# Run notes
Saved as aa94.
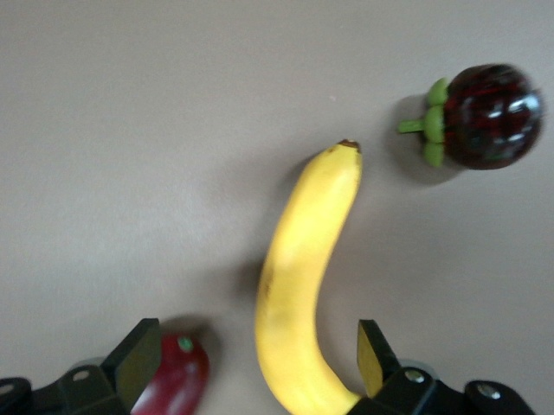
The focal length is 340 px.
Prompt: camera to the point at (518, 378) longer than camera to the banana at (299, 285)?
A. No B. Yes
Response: B

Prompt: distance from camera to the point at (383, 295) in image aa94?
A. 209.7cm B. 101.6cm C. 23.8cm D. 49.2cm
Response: C

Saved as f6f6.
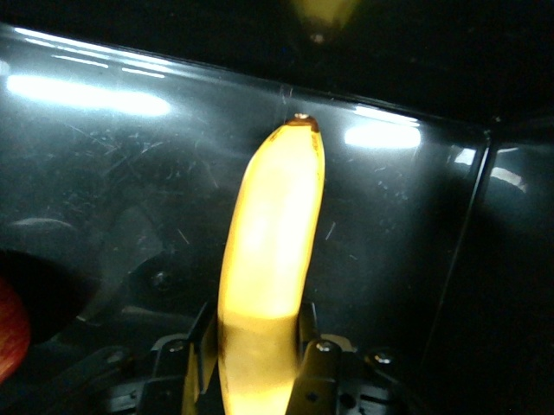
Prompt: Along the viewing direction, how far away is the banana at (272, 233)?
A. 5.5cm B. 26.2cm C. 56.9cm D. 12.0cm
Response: D

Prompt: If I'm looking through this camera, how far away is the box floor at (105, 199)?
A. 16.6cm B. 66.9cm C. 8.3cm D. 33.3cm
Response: A

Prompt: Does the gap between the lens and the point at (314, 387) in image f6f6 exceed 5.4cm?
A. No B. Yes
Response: B

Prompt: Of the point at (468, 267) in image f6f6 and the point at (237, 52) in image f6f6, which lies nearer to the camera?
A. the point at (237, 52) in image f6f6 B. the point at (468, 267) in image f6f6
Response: A

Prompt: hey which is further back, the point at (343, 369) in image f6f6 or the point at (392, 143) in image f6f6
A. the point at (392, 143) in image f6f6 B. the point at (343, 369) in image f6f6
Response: A

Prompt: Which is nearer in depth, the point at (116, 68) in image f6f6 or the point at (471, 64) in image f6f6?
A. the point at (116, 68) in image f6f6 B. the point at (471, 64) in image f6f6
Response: B

